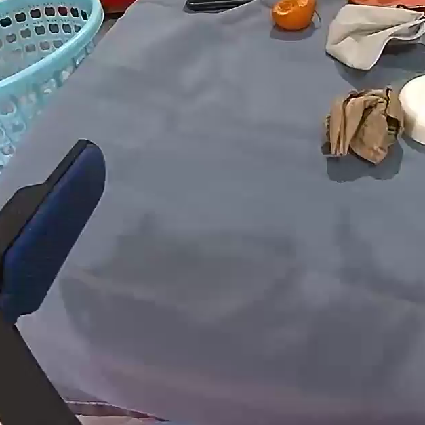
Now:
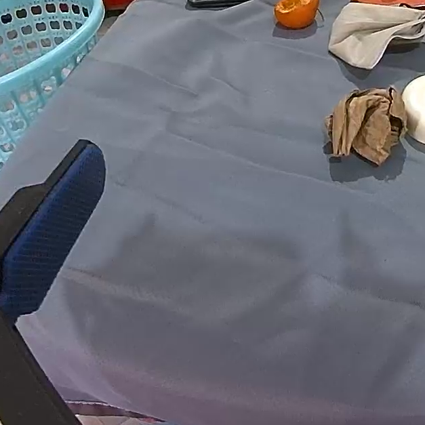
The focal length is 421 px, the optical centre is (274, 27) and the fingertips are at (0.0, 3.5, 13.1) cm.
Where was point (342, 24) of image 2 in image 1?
[339, 25]
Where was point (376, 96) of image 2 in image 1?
[373, 97]
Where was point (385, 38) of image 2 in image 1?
[382, 39]
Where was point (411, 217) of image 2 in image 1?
[409, 215]
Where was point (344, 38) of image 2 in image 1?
[341, 39]
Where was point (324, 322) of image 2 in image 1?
[321, 317]
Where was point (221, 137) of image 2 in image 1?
[219, 137]
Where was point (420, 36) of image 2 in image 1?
[417, 37]
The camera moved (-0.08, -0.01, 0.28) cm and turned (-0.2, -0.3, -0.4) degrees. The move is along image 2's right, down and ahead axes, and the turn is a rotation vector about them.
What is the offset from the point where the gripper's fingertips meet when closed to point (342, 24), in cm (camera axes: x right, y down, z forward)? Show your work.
In image 1: (339, 25)
Lens distortion: small
With the camera's turn undone = (339, 25) rotated by (0.2, 0.3, 0.4) degrees = (341, 24)
Shift in x = 341 - 342 = -1 px, too small to triangulate
Depth by eye: about 34.9 cm
Right of the camera = (x - centre x) * depth / focal length = (342 - 274) * 34.9 / 421 = 5.6 cm
Down from the camera = (y - centre y) * depth / focal length = (24 - 27) * 34.9 / 421 = -0.2 cm
From the fingertips = (right, down, depth) - fingertips = (5.6, -0.2, 34.9) - (0.0, 3.5, 13.1) = (5.6, -3.7, 21.8) cm
Between the fingers? no
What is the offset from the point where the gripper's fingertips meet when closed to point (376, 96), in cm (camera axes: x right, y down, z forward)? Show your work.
In image 1: (373, 97)
Lens distortion: small
With the camera's turn undone = (373, 97) rotated by (0.2, 0.3, 0.4) degrees = (375, 96)
Shift in x = 375 - 376 = -1 px, too small to triangulate
Depth by eye: about 24.5 cm
Right of the camera: about 6.1 cm
Down from the camera: about 4.2 cm
From the fingertips = (right, down, depth) - fingertips = (6.1, 4.2, 24.5) - (0.0, 3.5, 13.1) = (6.1, 0.7, 11.4) cm
Between the fingers? no
